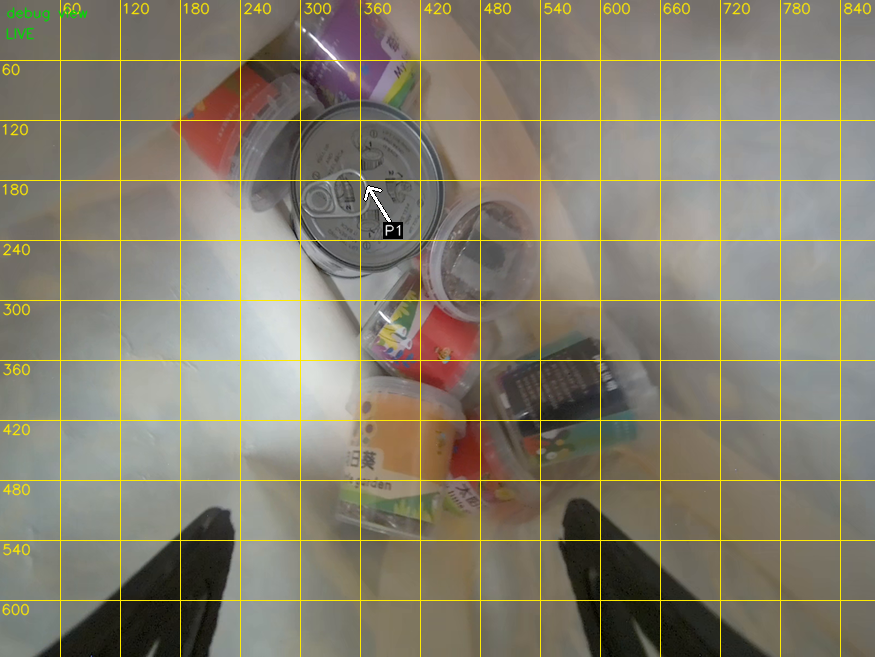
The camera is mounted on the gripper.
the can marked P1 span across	7.6 cm.
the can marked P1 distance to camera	18.0 cm.
